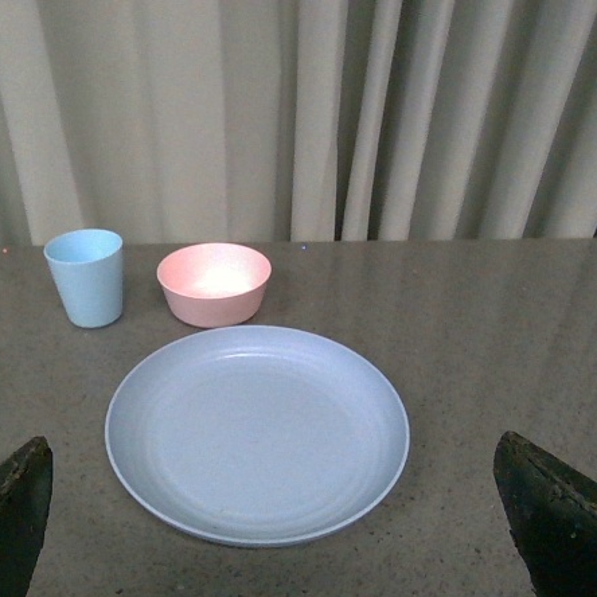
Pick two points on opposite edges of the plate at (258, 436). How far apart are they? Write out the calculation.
Actual span ≈ 21.6 cm
Edge pixels: (105, 436), (409, 436)
Span in the image = 409 − 105 = 304 px
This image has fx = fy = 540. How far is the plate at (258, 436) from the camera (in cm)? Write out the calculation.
Distance from the camera = focal length × actual span / span in the image = 540 × 21.6 / 304 = 38.4 cm
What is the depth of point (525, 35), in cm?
60.5
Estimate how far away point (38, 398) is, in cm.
46.1
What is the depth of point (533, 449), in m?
0.09
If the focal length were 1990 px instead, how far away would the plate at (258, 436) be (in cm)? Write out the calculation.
Distance from the camera = focal length × actual span / span in the image = 1990 × 21.6 / 304 = 141.4 cm
